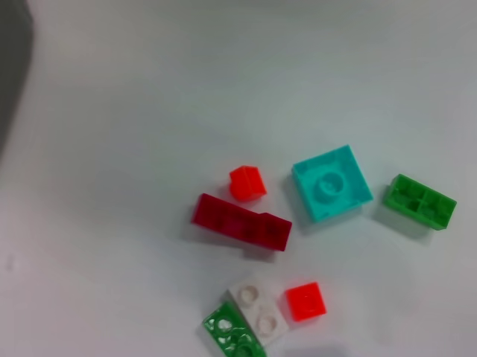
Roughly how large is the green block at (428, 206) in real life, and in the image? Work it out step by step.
Real size: about 3.3 cm
Edge pixels: (390, 187), (450, 218)
Apparent size = sqrt((450 - 390)^2 + (218 - 187)^2) = 68 px
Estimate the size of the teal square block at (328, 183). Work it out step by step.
Real size: about 3.3 cm
Edge pixels: (301, 195), (360, 171)
Apparent size = sqrt((360 - 301)^2 + (195 - 171)^2) = 64 px
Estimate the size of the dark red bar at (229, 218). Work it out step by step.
Real size: about 4.8 cm
Edge pixels: (196, 208), (287, 237)
Apparent size = sqrt((287 - 196)^2 + (237 - 208)^2) = 96 px
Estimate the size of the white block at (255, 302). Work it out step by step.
Real size: about 3.1 cm
Edge pixels: (242, 281), (277, 337)
Apparent size = sqrt((277 - 242)^2 + (337 - 281)^2) = 66 px
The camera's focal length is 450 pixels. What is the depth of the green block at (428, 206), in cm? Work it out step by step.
Distance = focal length * real size / apparent size = 450 * 3.3 / 68 = 21.8 cm
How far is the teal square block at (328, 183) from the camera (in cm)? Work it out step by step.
Distance = focal length * real size / apparent size = 450 * 3.3 / 64 = 23.2 cm
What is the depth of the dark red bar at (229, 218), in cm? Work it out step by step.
Distance = focal length * real size / apparent size = 450 * 4.8 / 96 = 22.5 cm
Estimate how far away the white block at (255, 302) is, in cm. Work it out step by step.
Distance = focal length * real size / apparent size = 450 * 3.1 / 66 = 21.1 cm
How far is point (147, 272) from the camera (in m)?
0.229
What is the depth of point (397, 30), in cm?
26.4
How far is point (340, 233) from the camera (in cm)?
23.6
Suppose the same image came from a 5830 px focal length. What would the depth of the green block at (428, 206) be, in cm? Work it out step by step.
Distance = focal length * real size / apparent size = 5830 * 3.3 / 68 = 282.9 cm
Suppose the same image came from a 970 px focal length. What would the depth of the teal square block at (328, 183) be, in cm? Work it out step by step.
Distance = focal length * real size / apparent size = 970 * 3.3 / 64 = 50.0 cm
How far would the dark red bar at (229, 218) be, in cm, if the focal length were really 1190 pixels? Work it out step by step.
Distance = focal length * real size / apparent size = 1190 * 4.8 / 96 = 59.5 cm
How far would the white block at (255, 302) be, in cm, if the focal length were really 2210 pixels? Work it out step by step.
Distance = focal length * real size / apparent size = 2210 * 3.1 / 66 = 103.8 cm
